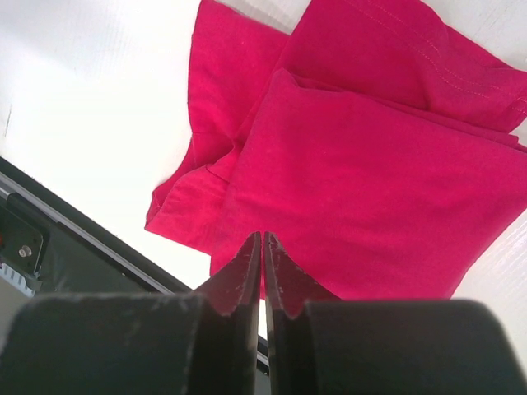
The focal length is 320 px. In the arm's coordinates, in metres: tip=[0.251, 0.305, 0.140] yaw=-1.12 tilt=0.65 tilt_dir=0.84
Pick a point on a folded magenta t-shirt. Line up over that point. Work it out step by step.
Folded magenta t-shirt: at (370, 190)
Spot straight below the gripper: (299, 189)
Gap right in the picture ≈ 0.052 m
Gap up in the picture ≈ 0.002 m
Picture right, in the arm's axes = (cos(yaw), sin(yaw)) = (cos(-1.12), sin(-1.12)) = (0.436, -0.900)
Picture up, in the arm's axes = (-sin(yaw), cos(yaw)) = (0.900, 0.436)
Move = gap right * picture right + gap up * picture up = 0.052 * (0.436, -0.900) + 0.002 * (0.900, 0.436) = (0.024, -0.046) m
Goal = tip + move = (0.251, 0.305) + (0.024, -0.046) = (0.275, 0.259) m
Distance to move = sqrt(0.024^2 + (-0.046)^2) = 0.052 m
Lined up to begin with (within 0.02 m)? 0.052 >= 0.02, so no
